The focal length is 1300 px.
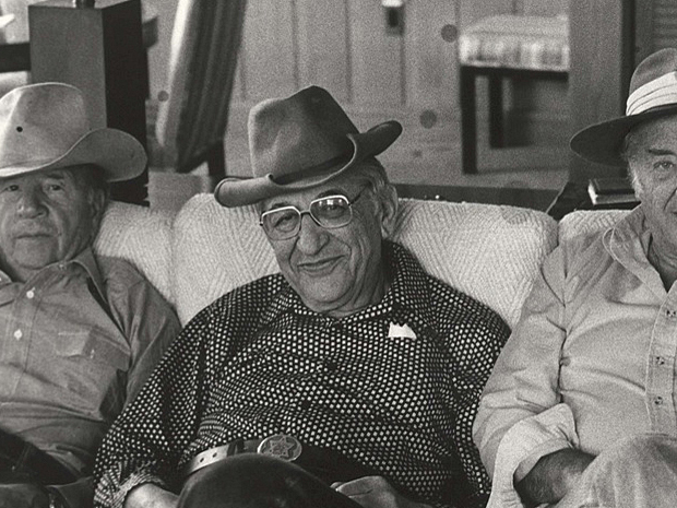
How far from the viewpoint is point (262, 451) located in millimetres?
2104

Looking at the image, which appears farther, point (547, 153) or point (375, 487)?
point (547, 153)

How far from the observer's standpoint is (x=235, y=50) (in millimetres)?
4345

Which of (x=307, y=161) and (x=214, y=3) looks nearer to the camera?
(x=307, y=161)

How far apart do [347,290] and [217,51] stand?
6.95ft

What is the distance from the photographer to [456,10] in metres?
6.03

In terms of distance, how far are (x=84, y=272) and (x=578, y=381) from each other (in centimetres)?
101

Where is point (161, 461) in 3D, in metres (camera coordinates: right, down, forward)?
(-0.31, 0.36, 2.24)

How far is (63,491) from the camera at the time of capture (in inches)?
88.5

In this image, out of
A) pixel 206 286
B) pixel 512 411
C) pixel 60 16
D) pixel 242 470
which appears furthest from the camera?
pixel 60 16

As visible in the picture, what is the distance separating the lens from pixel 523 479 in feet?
6.56

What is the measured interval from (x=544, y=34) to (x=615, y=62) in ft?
5.77

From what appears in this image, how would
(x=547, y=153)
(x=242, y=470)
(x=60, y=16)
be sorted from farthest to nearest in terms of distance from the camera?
(x=547, y=153) → (x=60, y=16) → (x=242, y=470)

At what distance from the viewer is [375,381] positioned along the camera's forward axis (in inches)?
85.8

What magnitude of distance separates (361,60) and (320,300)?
4160 millimetres

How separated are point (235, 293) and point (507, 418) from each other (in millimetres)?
598

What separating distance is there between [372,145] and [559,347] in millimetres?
494

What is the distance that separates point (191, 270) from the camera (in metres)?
2.51

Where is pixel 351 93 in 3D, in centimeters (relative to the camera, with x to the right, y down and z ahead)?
(6, -78, 634)

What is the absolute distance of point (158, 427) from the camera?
7.44ft

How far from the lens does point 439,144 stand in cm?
614

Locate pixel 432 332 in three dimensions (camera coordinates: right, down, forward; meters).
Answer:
(0.16, 0.14, 2.24)

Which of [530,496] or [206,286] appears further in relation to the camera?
[206,286]
